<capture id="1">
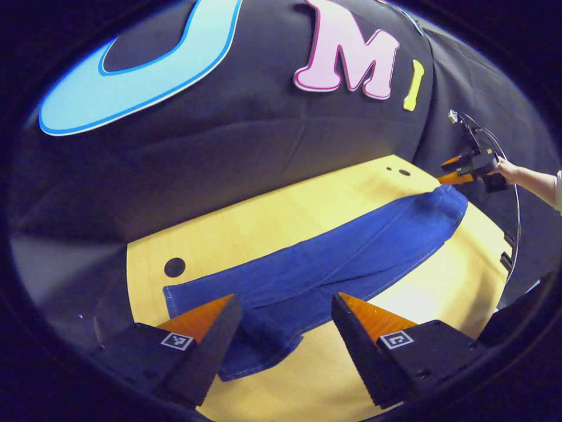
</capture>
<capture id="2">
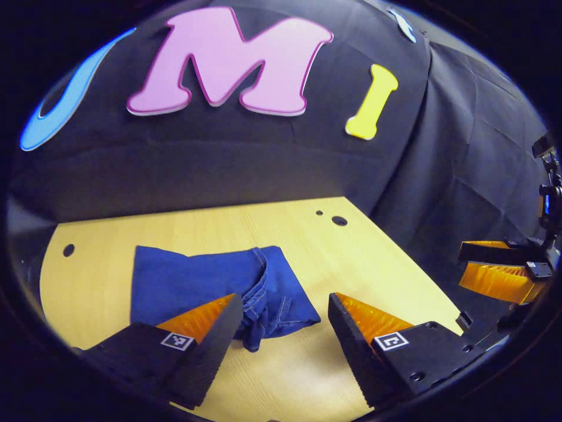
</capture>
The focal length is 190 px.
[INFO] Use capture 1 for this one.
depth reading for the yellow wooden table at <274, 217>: 46.1 centimetres.
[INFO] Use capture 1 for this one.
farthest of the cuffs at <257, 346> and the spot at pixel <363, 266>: The spot at pixel <363, 266>.
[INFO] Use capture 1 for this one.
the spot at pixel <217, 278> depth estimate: 32.0 centimetres.
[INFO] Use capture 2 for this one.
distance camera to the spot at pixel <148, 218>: 42.9 centimetres.
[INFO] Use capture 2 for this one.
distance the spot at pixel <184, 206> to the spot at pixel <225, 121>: 24.9 centimetres.
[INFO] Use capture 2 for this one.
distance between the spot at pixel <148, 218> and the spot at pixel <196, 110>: 35.0 centimetres.
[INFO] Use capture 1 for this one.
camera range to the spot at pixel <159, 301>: 27.0 centimetres.
